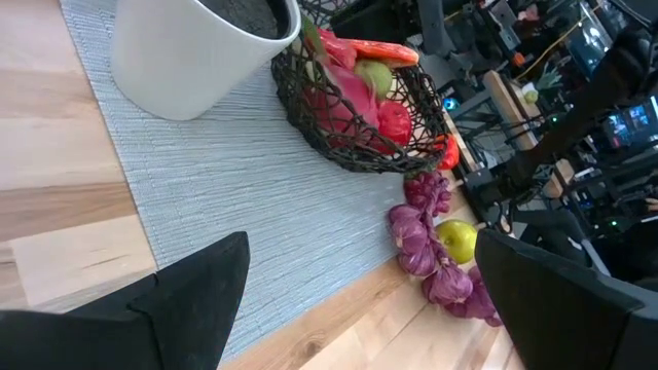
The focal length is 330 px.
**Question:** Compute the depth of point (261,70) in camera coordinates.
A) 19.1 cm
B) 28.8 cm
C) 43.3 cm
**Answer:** C

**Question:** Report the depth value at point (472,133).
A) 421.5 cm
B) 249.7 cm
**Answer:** B

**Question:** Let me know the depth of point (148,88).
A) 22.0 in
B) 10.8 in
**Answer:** B

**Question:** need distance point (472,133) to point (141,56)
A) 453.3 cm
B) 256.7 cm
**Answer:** B

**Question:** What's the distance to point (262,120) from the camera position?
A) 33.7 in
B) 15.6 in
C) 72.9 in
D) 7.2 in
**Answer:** B

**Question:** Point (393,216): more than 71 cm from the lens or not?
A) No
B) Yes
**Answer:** A

